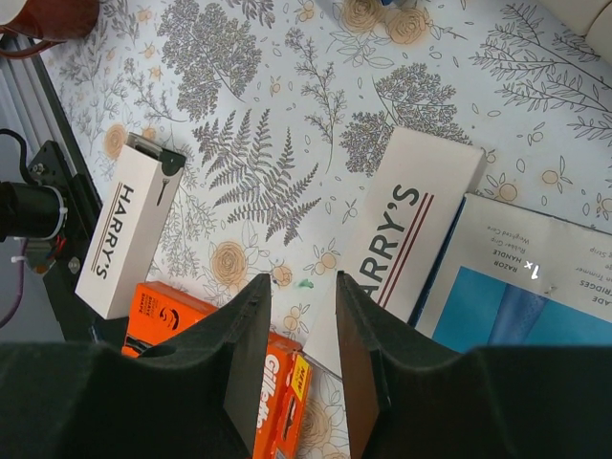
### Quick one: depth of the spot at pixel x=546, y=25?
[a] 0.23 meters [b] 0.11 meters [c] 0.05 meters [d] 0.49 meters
[a]

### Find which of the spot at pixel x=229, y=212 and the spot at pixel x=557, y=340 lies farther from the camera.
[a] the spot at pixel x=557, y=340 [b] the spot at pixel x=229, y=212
[b]

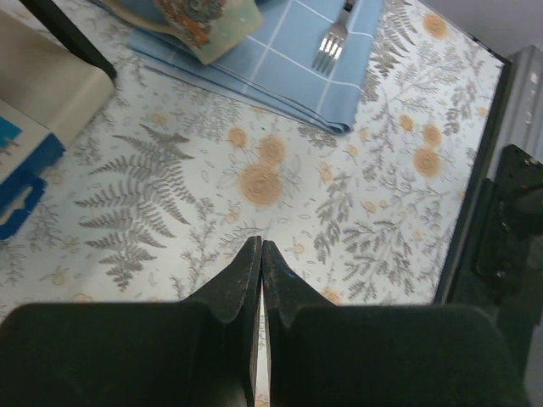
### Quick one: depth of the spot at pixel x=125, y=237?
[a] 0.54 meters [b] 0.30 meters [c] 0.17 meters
[b]

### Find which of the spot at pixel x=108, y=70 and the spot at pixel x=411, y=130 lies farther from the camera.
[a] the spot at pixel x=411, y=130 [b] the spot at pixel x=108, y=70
[a]

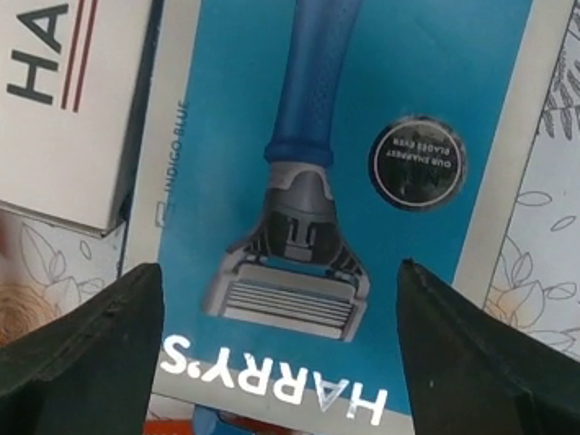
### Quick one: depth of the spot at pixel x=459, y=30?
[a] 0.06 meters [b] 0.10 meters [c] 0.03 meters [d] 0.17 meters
[d]

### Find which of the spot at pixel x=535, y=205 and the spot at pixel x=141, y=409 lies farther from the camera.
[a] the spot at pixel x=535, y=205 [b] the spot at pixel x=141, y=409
[a]

